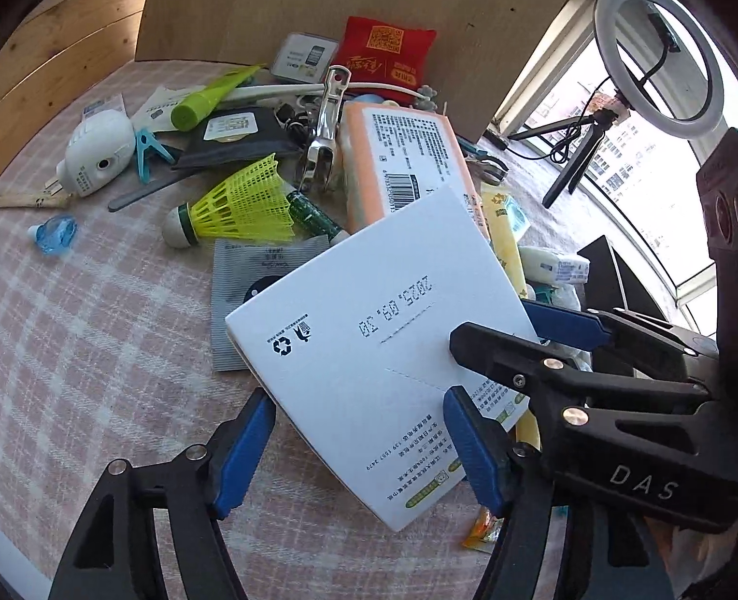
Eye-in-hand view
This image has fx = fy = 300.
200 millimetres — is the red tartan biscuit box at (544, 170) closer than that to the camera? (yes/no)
no red tartan biscuit box visible
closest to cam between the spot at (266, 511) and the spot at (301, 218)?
the spot at (266, 511)
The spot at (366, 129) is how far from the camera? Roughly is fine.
173 millimetres
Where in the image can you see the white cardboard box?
(365, 312)
